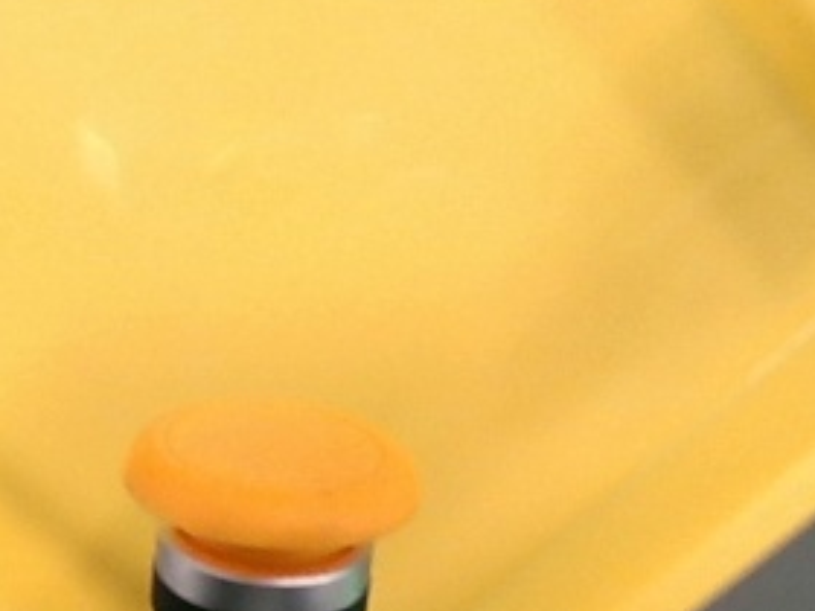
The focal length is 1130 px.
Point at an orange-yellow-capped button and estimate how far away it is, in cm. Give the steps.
Pixel: (277, 487)
Edge pixels: (129, 485), (417, 485)
Span in the image = 417 − 129 = 288 px
Actual span ≈ 3.8 cm
Depth = focal length × actual span / span in the image = 1130 × 3.8 / 288 = 14.9 cm
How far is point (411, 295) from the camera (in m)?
0.288
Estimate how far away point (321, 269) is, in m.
0.285
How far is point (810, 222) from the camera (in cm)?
28.7
